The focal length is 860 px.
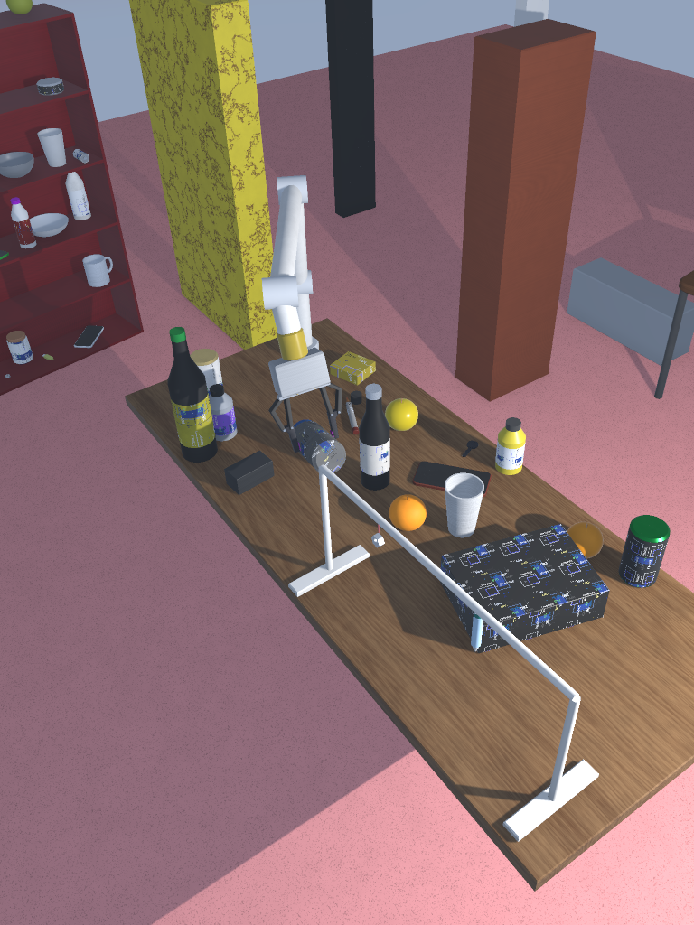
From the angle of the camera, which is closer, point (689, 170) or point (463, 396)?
point (463, 396)

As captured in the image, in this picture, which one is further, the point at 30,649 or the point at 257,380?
the point at 30,649

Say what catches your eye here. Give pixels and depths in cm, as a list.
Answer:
- marker (476, 631): 120.1 cm
- cup (462, 508): 156.4 cm

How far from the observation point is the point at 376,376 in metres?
2.04

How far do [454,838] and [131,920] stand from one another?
0.70 metres

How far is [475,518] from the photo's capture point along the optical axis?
1.60 meters

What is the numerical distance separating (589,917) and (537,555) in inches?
32.57

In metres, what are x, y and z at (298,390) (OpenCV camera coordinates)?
(-0.087, -0.130, 1.555)

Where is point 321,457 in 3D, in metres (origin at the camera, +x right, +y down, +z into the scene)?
(-0.047, -0.009, 1.556)

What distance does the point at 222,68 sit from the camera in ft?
8.74

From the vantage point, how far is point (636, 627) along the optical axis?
4.760 feet

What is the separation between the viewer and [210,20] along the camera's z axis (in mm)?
2578

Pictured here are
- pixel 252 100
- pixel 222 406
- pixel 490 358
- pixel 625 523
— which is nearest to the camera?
pixel 222 406

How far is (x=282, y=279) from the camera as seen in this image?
4.871 ft

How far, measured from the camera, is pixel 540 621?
1.42 m

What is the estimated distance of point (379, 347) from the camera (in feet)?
11.13

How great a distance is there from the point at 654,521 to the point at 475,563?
31.3cm

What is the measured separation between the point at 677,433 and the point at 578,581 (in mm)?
1681
